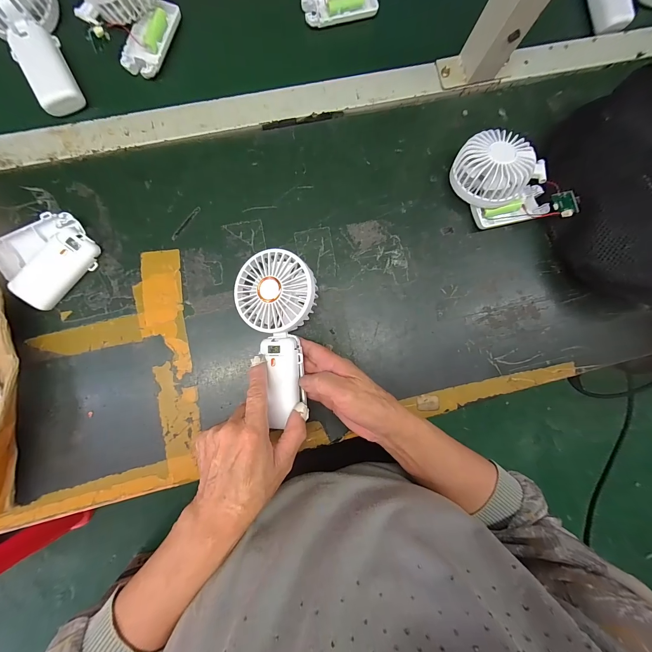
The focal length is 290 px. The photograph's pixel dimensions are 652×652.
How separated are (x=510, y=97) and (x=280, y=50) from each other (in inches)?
17.10

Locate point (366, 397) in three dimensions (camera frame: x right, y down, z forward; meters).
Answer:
(0.037, 0.065, 0.262)

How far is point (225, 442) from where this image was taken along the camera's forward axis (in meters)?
0.249

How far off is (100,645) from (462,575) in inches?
11.09

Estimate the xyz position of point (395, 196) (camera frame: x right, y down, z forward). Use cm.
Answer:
(9.0, -16.9, 37.3)

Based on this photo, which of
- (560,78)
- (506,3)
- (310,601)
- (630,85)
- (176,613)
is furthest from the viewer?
(560,78)

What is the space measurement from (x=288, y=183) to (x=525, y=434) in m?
1.185

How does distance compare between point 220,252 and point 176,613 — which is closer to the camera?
point 176,613

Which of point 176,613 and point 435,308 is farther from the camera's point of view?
point 435,308

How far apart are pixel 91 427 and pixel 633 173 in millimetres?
673

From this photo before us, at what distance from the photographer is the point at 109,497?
32.1 centimetres

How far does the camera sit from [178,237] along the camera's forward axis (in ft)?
1.143

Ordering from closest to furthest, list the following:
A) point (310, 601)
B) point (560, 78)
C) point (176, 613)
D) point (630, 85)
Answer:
point (310, 601)
point (176, 613)
point (630, 85)
point (560, 78)

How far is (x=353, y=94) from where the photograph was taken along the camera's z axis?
1.202ft

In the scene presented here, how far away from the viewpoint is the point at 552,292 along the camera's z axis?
1.246 ft

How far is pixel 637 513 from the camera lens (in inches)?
45.26

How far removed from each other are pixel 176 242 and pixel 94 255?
0.297 feet

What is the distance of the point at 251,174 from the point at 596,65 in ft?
1.624

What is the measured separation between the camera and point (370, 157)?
0.374m

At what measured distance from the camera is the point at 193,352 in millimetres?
341

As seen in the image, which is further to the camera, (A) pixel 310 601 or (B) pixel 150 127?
(B) pixel 150 127

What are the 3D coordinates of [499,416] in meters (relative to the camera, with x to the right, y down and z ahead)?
(0.635, 0.332, 1.055)

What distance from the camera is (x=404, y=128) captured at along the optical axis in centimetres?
38.0
